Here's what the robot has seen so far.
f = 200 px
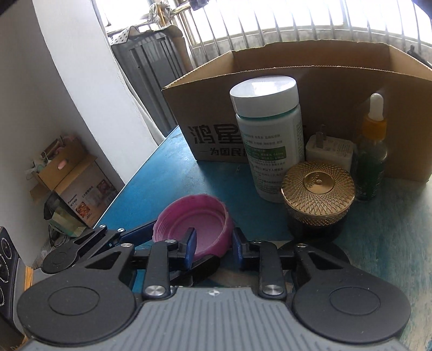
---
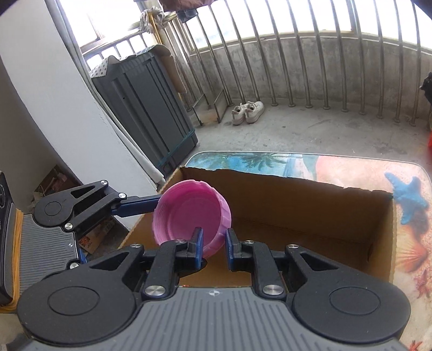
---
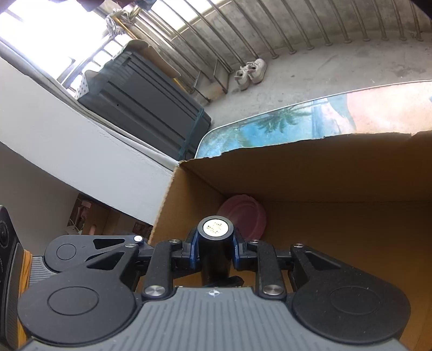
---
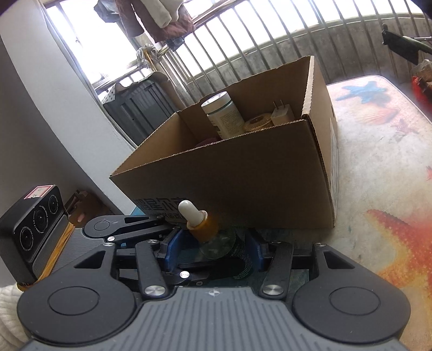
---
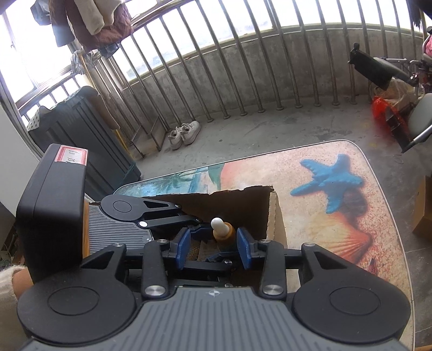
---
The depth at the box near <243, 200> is 184 mm.
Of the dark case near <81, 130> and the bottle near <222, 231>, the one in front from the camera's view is the bottle.
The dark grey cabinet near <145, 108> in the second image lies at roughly 1024 mm from the camera.
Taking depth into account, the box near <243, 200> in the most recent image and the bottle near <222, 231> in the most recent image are 35 mm apart.
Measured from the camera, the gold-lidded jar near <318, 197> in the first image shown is 122 mm away.
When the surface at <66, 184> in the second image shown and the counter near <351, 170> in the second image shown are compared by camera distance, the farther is the surface at <66, 184> in the second image shown.
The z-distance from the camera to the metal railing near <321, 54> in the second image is 1025 mm.
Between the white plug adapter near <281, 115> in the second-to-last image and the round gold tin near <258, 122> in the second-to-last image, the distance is 41 mm.
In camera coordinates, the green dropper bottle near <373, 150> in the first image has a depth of 116 mm.
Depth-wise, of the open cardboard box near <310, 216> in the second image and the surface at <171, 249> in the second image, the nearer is the surface at <171, 249> in the second image.
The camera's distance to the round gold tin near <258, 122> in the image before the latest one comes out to 301 mm.
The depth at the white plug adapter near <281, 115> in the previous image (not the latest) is 272 mm.
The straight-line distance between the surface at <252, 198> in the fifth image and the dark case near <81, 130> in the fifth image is 1142 mm.
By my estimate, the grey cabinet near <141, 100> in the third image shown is 947 mm from the camera.
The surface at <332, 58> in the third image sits 897 mm from the camera.
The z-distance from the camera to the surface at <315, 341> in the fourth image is 35 mm.
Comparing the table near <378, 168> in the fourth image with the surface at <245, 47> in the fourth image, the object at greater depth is the surface at <245, 47> in the fourth image.
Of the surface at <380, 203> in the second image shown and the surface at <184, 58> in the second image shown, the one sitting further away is the surface at <184, 58> in the second image shown.
